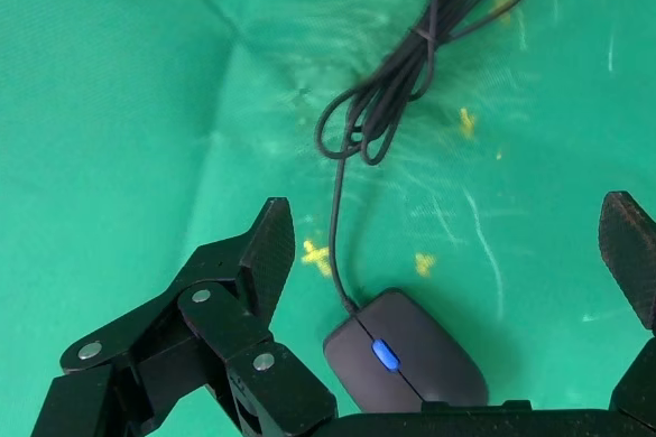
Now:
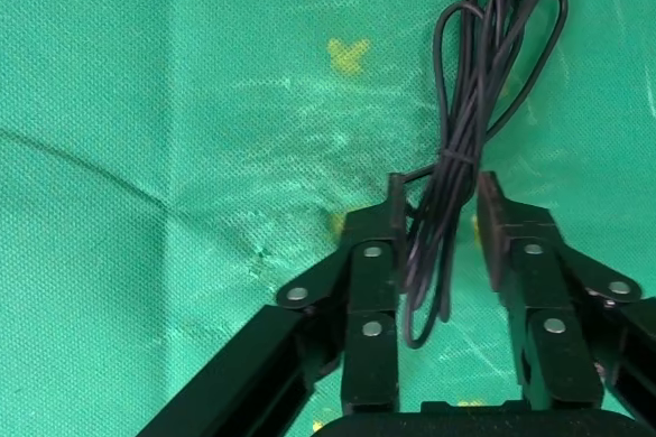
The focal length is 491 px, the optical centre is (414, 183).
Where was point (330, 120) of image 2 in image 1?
[377, 1]
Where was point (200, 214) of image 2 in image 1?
[263, 46]
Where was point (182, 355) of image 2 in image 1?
[218, 158]
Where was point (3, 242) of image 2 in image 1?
[107, 24]
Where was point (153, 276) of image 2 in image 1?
[214, 85]
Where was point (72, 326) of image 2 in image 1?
[142, 108]
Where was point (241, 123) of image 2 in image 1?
out of view
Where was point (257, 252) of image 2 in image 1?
[299, 88]
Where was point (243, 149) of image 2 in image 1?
[308, 4]
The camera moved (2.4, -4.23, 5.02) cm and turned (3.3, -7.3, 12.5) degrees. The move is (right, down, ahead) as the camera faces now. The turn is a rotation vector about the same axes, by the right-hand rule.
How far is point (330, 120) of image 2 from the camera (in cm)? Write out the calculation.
Same point in image 1: (377, 1)
Lens distortion: small
With the camera's turn undone = (377, 1) rotated by (-3.3, 7.3, -12.5) degrees = (405, 39)
Parallax in y = 39 - 120 = -81 px
Pixels from centre = 39 - 183 = -144 px
Depth = (focal length × move down - pixels from centre × move ahead) / parallax = (491 × (-4.23) - (-144) × 5.02) / (-81) = (-2076.93 - (-722.88)) / (-81) = -1354.05 / (-81) = 16.7 cm
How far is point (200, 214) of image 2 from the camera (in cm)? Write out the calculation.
Same point in image 1: (263, 46)
Lens distortion: small
With the camera's turn undone = (263, 46) rotated by (-3.3, 7.3, -12.5) degrees = (309, 107)
Parallax in x = 309 - 200 = 109 px
Pixels from centre = 309 - 414 = -105 px
Depth = (focal length × move right - pixels from centre × move ahead) / parallax = (491 × 2.4 - (-105) × 5.02) / 109 = (1178.4 - (-527.1)) / 109 = 1705.5 / 109 = 15.6 cm
